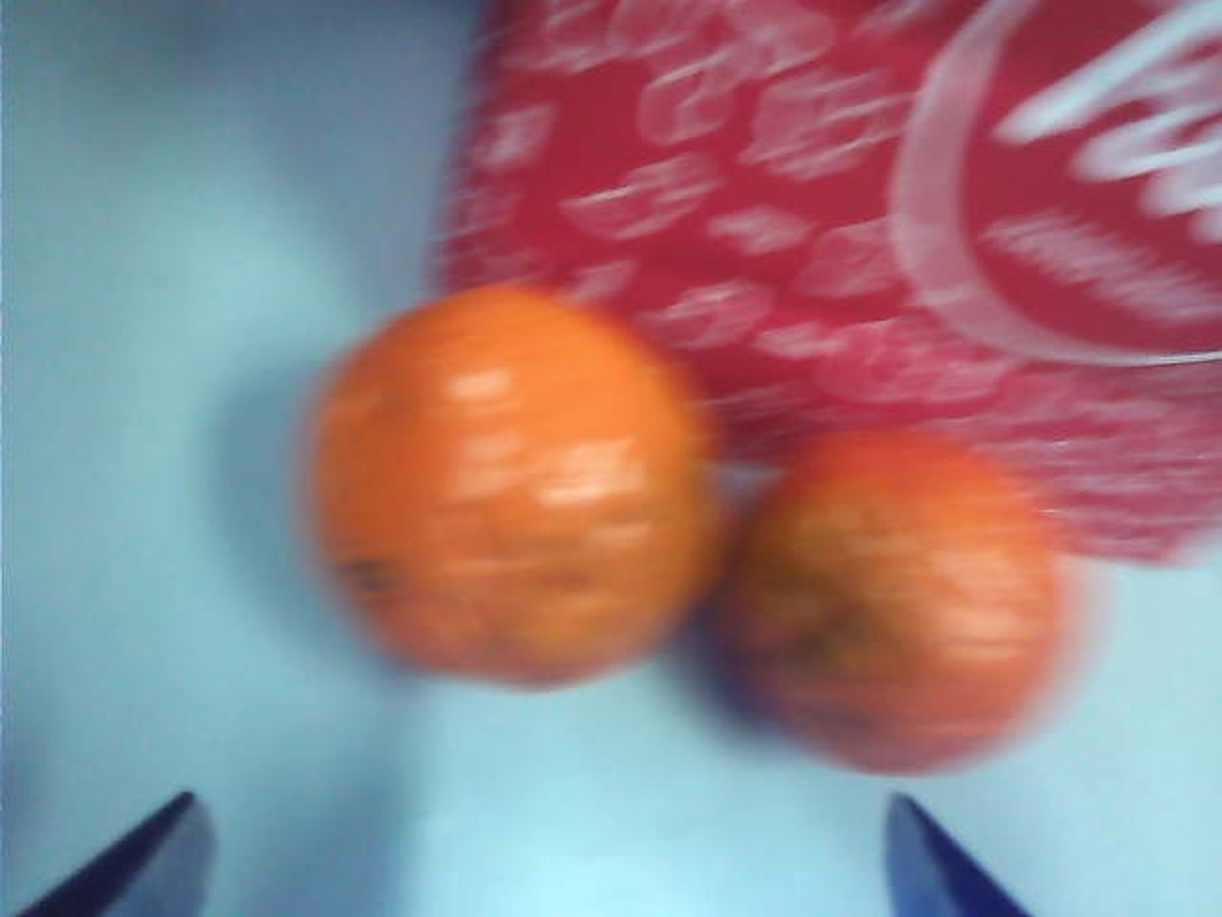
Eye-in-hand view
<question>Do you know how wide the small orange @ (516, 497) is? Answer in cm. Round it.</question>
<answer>Edge to edge, the small orange @ (516, 497) spans 7 centimetres.</answer>
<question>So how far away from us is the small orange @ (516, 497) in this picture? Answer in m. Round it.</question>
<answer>The distance from the camera to the small orange @ (516, 497) is 0.14 metres.</answer>
